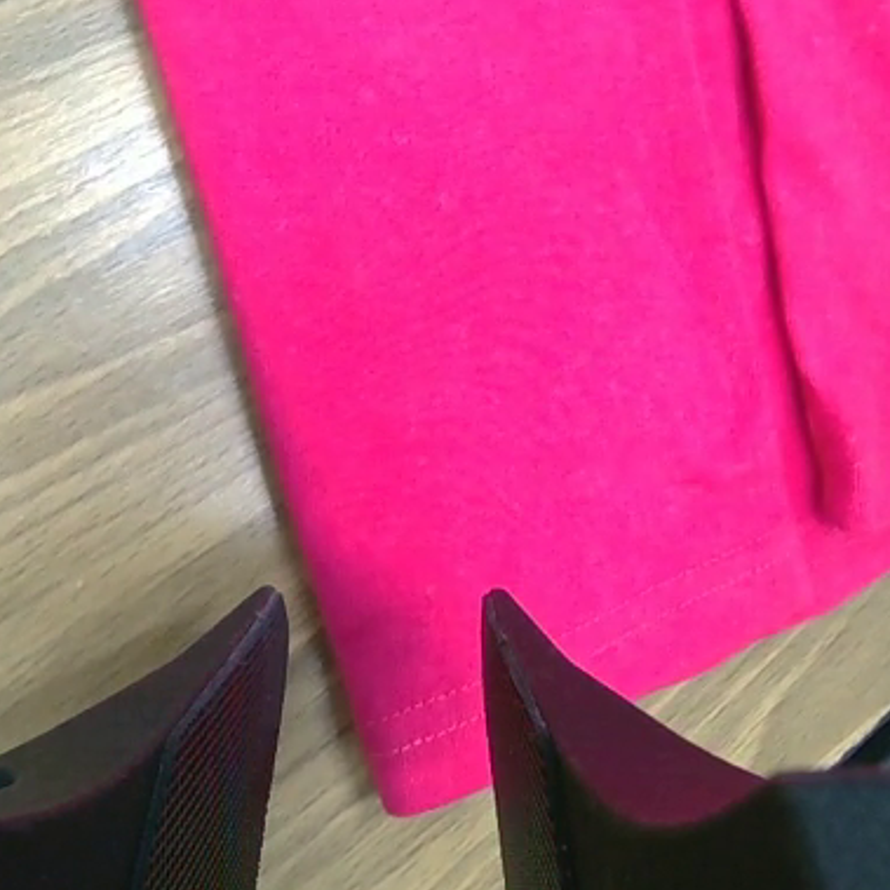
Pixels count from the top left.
How far does the cloth at 642,243 sit from the gripper fingertips?
Answer:
Around 10.1 cm.
